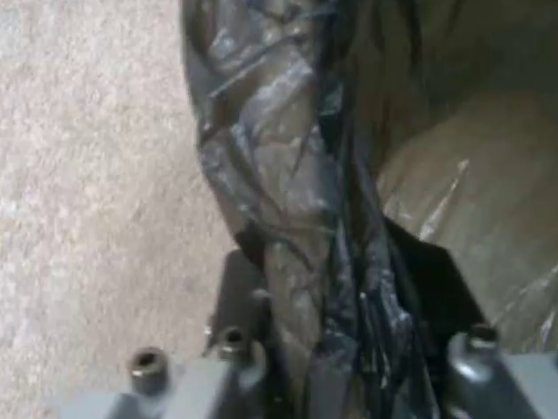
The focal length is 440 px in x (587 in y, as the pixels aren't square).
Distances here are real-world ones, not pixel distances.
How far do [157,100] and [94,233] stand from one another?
9.4 cm

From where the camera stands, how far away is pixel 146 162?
33.9 cm

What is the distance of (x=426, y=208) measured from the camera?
308 millimetres

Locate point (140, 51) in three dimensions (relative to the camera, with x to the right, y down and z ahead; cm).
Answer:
(-11.5, -9.8, 36.4)

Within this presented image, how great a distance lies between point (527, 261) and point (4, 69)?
15.95 inches

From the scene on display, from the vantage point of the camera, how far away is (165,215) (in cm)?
32.9

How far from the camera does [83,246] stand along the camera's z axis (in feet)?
1.044

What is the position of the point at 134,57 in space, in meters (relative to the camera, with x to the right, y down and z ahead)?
(-0.119, -0.093, 0.362)

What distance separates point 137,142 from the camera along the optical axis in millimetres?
343

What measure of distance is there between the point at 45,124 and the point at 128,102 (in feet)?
0.215

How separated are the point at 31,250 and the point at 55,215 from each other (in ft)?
0.083

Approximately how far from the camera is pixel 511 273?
28.9 cm

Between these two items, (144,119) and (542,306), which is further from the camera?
(144,119)

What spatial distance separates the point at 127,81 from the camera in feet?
1.169

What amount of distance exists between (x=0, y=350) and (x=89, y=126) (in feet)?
0.458

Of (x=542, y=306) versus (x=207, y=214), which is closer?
(x=542, y=306)

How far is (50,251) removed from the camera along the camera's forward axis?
315 millimetres

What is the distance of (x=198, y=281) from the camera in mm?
316

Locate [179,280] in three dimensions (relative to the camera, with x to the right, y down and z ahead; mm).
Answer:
(-73, 39, 315)

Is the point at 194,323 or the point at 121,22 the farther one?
the point at 121,22

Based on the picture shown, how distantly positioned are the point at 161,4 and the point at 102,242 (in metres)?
0.164
